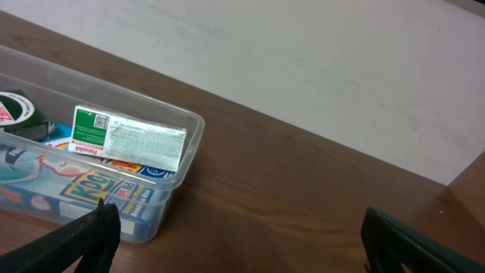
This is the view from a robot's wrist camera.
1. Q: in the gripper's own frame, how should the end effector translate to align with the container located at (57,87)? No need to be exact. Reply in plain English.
21 cm left and 0 cm up to line up with the container located at (57,87).
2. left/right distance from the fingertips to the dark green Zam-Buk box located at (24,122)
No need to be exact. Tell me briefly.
22 cm left, more or less.
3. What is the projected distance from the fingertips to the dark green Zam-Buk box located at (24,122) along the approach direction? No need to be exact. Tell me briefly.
Something like 15 cm.
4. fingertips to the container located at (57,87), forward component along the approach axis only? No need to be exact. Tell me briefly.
Roughly 21 cm.
